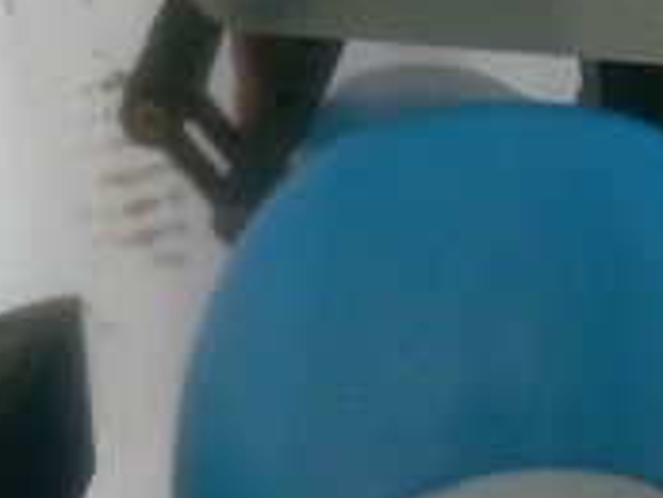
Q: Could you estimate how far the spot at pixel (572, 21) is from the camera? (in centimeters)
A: 9.8
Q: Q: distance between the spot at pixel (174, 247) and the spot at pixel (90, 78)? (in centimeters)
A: 6.7
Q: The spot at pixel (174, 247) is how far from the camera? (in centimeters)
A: 30.3
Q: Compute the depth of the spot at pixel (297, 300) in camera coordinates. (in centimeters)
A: 8.3
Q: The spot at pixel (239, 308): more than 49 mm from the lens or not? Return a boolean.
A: true
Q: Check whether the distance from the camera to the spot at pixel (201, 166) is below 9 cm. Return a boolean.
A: false
